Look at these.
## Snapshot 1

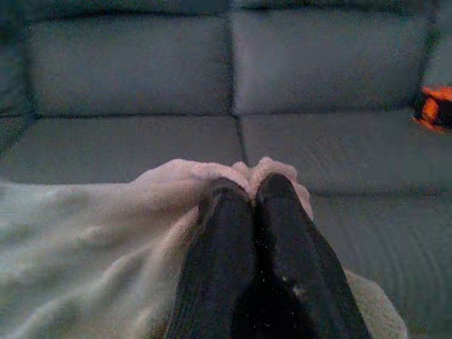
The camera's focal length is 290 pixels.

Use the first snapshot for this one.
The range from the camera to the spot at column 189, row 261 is 6 centimetres.
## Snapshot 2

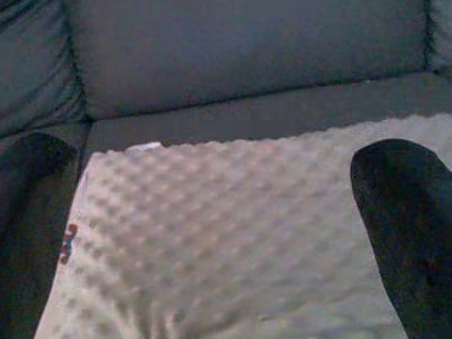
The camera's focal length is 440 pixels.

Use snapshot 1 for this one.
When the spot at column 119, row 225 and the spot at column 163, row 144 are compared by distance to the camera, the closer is the spot at column 119, row 225.
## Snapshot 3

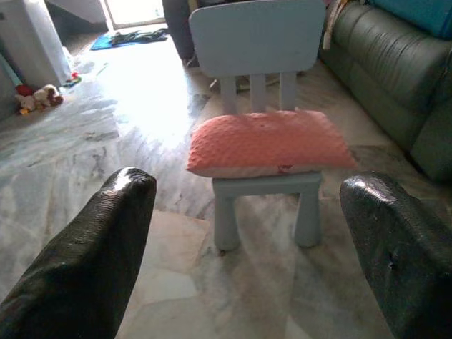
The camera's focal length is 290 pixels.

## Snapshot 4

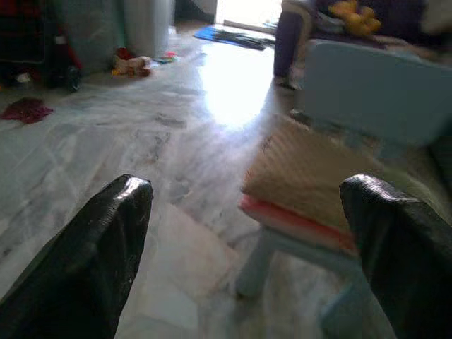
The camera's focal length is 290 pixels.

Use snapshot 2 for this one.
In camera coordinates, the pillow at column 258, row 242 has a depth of 33 centimetres.
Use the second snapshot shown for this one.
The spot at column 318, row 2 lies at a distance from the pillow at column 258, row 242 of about 43 centimetres.
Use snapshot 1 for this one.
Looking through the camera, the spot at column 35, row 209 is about 11 centimetres away.
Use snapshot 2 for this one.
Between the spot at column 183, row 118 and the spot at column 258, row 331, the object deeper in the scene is the spot at column 183, row 118.
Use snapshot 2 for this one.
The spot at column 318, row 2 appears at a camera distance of 63 centimetres.
